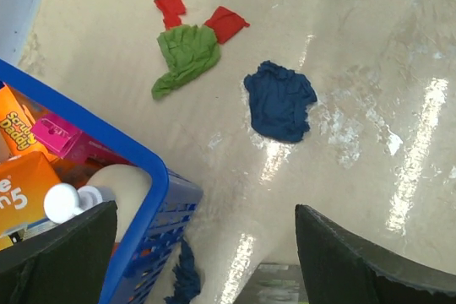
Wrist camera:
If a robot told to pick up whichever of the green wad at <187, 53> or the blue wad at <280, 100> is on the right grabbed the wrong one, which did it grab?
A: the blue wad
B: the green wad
B
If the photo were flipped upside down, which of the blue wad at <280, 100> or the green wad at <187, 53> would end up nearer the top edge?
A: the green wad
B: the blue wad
B
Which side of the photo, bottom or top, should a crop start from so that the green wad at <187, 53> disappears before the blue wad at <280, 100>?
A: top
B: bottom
A
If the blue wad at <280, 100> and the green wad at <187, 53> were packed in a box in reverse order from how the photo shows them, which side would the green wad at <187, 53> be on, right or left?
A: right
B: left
A
